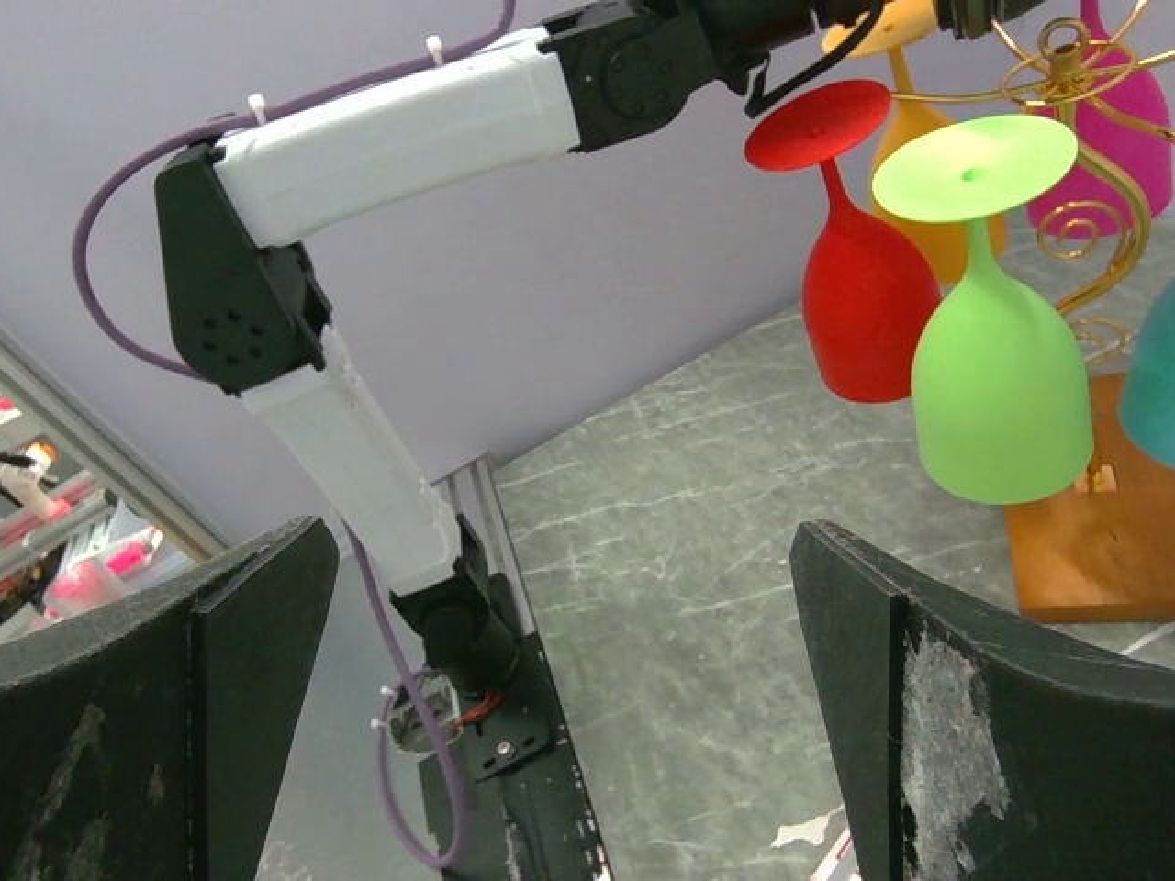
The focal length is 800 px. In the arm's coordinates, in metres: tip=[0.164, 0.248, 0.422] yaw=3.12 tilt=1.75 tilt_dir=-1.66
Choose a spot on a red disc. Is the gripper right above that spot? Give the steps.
Red disc: pixel (814, 129)
Where the gripper would land: below the picture
Error right in the picture ≈ 0.097 m
Error up in the picture ≈ 0.302 m
Picture right, in the arm's axes = (cos(yaw), sin(yaw)) = (cos(3.12), sin(3.12)) = (-1.000, 0.022)
Picture up, in the arm's axes = (-sin(yaw), cos(yaw)) = (-0.022, -1.000)
Move = error right * picture right + error up * picture up = 0.097 * (-1.000, 0.022) + 0.302 * (-0.022, -1.000) = (-0.104, -0.300) m
New position = tip + move = (0.164, 0.248) + (-0.104, -0.300) = (0.060, -0.052) m
Distance to move = sqrt((-0.104)^2 + (-0.300)^2) = 0.318 m
Lined up (within 0.02 m)? 0.318 >= 0.02, so no
